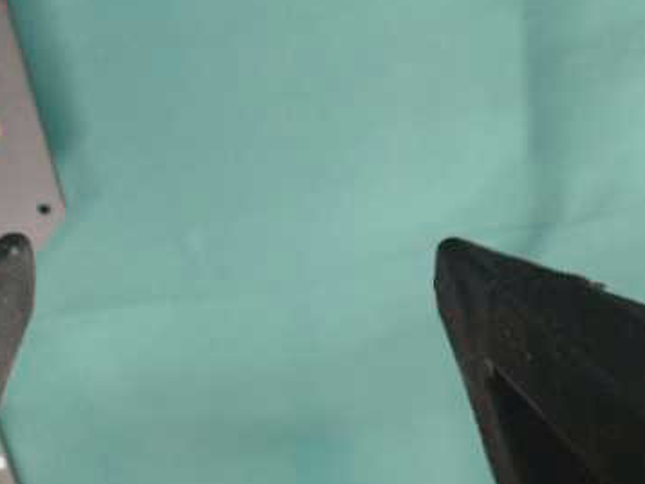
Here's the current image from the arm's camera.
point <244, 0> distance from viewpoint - 0.406 m
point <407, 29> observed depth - 0.422 m
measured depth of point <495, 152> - 0.453 m
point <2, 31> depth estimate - 0.379 m
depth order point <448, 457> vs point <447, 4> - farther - Point <448, 457>
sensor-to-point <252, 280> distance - 0.465 m
